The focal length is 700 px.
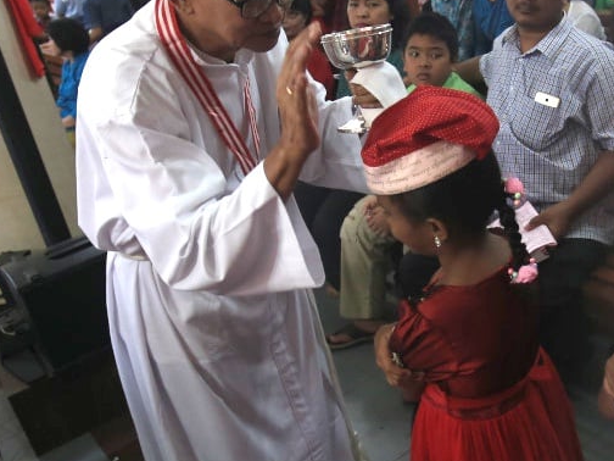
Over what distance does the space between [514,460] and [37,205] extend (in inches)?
94.2

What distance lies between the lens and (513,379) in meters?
1.08

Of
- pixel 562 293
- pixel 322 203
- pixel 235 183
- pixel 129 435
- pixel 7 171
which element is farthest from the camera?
pixel 7 171

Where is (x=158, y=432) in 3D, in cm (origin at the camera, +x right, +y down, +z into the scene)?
(-29, 42, 161)

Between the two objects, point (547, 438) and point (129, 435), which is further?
point (129, 435)

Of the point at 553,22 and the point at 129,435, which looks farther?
the point at 129,435

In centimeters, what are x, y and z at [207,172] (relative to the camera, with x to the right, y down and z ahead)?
(-15, -9, 118)

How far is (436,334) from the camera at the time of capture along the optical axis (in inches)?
41.8

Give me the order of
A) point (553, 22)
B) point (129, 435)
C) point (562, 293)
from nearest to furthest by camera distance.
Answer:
1. point (562, 293)
2. point (553, 22)
3. point (129, 435)

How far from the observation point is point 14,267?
259cm

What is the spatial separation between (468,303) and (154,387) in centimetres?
77

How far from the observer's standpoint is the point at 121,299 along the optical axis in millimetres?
1584

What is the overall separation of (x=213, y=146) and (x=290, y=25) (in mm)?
1822

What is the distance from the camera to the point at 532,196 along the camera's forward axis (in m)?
1.03

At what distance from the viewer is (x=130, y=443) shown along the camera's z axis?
99.7 inches

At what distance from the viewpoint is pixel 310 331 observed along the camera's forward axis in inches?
62.1

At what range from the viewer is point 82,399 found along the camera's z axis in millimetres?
2634

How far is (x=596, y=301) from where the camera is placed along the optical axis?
0.88 m

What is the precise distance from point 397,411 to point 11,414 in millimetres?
1467

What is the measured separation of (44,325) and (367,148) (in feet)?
5.93

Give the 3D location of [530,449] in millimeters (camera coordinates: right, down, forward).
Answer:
(352, 347, 1071)

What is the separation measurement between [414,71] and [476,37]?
171 centimetres

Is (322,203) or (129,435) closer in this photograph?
(322,203)
